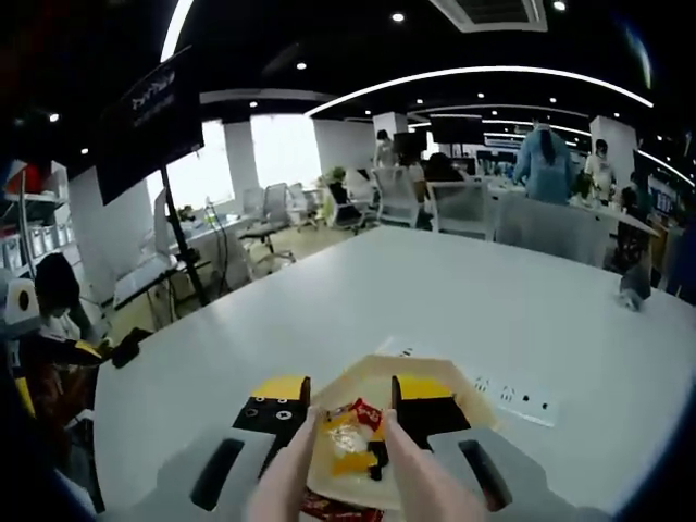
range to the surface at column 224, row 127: 351.6 cm
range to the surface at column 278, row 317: 46.4 cm
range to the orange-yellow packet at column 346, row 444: 18.7 cm
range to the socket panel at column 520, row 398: 20.6 cm
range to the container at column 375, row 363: 28.8 cm
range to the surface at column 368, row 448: 18.3 cm
